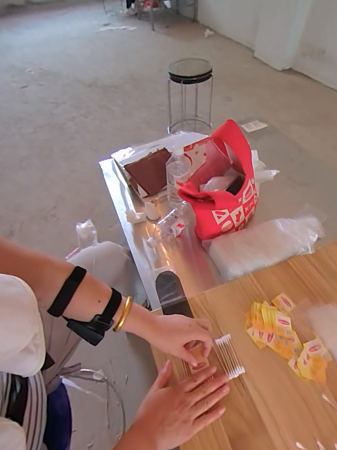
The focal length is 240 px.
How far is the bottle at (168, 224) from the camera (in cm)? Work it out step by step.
Endpoints: (149, 246), (191, 208)
Actual span ≈ 17.8 cm
Span in the image = √((191 - 149)² + (246 - 208)²) = 57 px
Distance = focal length · actual span / span in the image = 240 · 17.8 / 57 = 74.9 cm
